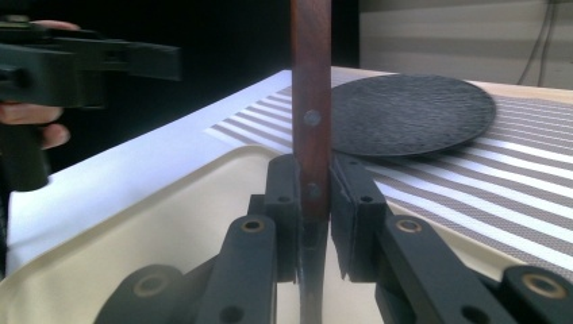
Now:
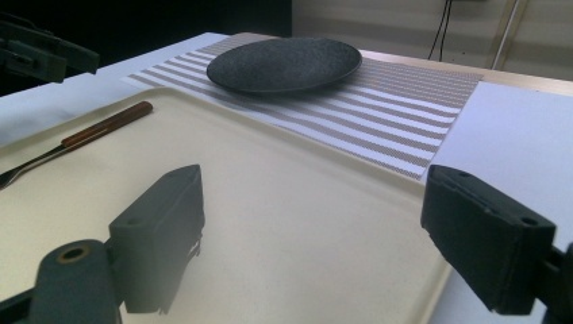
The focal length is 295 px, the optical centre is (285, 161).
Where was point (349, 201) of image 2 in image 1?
out of view
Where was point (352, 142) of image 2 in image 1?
[519, 234]
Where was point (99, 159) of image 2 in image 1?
[195, 243]
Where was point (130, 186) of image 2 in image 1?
hidden
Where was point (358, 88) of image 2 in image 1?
[495, 142]
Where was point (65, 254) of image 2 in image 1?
on the gripper
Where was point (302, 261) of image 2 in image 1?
out of view
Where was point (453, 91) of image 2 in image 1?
out of view
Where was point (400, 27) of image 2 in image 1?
[486, 40]
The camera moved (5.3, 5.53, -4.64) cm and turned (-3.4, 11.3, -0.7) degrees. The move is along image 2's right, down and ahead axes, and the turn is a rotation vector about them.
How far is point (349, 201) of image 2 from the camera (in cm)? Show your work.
Same point in image 1: out of view, so can't triangulate
Depth ~ 20.7 cm
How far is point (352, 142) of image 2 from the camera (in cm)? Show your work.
Same point in image 1: (519, 234)
Lens distortion: small
Without the rotation = (519, 234) rotated by (3.4, -11.3, 0.7) degrees = (433, 210)
Parallax in x = 433 - 352 = 81 px
Pixels from centre = 433 - 285 = 148 px
Depth = (focal length * move right - pixels from centre * move ahead) / parallax = (295 * 5.3 - 148 * (-4.64)) / 81 = (1563.5 - (-686.72)) / 81 = 2250.22 / 81 = 27.8 cm
